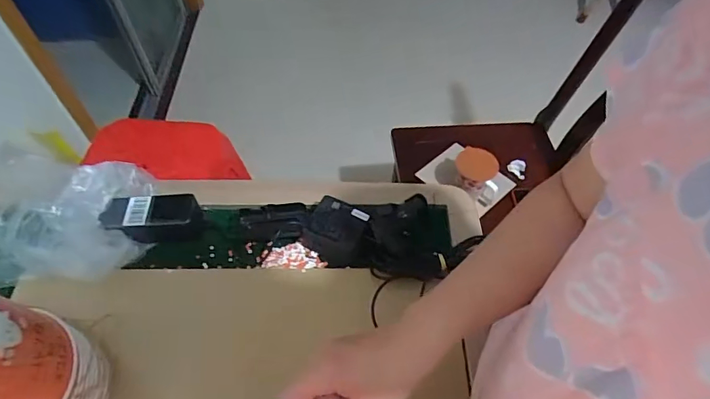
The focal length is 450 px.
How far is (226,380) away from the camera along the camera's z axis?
21.44 inches

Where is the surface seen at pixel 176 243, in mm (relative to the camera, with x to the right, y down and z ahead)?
(-263, 64, 663)

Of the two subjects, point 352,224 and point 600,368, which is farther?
point 352,224

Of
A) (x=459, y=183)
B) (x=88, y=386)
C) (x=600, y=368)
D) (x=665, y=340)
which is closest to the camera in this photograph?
(x=665, y=340)

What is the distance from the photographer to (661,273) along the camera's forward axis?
0.762 ft

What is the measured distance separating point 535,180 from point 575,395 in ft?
3.122

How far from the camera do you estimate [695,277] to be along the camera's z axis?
0.215 m

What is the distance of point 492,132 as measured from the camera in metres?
1.194

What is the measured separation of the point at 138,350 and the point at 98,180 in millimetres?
259

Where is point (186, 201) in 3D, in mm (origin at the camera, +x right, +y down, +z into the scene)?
(-250, 2, 669)

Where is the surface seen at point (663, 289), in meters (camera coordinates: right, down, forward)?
(0.158, 0.046, 0.229)

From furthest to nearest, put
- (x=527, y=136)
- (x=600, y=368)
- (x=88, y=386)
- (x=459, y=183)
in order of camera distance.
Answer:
1. (x=527, y=136)
2. (x=459, y=183)
3. (x=88, y=386)
4. (x=600, y=368)

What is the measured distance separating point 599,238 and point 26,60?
1361mm

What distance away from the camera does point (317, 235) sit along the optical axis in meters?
0.619

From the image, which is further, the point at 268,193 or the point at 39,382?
the point at 268,193

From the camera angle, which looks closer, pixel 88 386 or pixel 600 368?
pixel 600 368

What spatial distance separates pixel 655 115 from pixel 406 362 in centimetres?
23.1

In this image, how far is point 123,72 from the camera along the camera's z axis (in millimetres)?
2427

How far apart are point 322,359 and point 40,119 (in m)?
1.254

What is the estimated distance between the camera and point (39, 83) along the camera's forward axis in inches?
46.64

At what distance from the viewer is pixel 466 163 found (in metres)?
1.043

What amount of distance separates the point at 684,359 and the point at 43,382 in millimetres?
514

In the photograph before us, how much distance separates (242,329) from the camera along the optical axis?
0.564 meters
